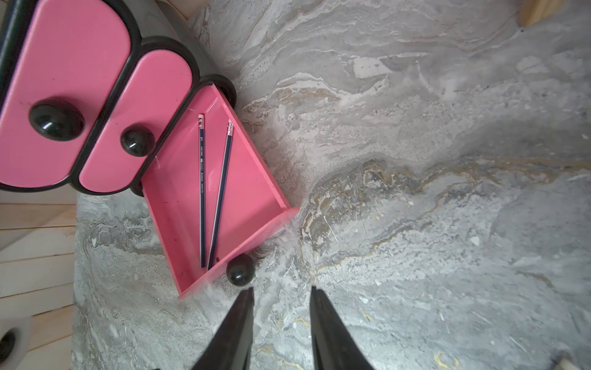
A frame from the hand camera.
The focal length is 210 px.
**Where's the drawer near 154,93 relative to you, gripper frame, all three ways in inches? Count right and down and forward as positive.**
(-5.1, -2.8, +6.2)

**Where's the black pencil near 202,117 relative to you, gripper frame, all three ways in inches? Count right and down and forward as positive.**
(-4.5, -1.4, +9.0)

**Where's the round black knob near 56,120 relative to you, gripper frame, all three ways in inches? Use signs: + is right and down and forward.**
(-6.9, -2.3, +3.8)

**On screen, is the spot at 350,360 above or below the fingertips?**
below

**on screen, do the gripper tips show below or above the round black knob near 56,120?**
below

